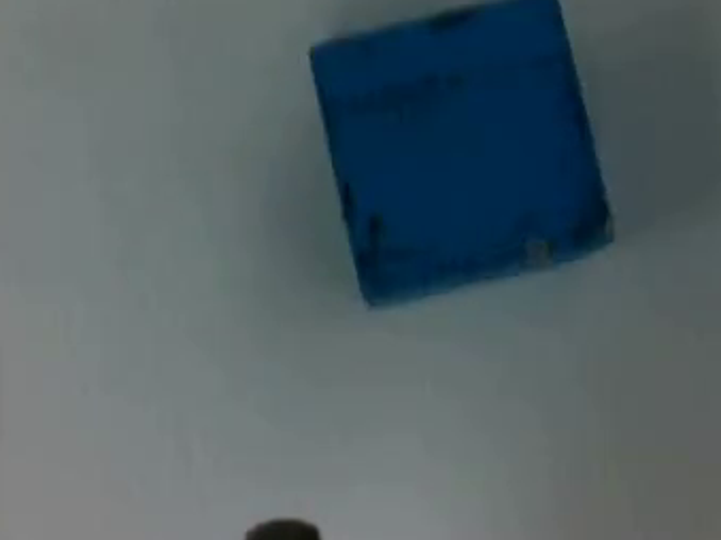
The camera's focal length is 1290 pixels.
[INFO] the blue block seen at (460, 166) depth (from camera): 249 mm.
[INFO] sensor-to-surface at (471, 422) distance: 294 mm.
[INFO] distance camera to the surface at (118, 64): 307 mm.
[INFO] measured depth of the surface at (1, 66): 308 mm.
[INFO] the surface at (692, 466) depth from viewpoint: 291 mm.
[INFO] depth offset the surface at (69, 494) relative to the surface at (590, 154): 45 mm.
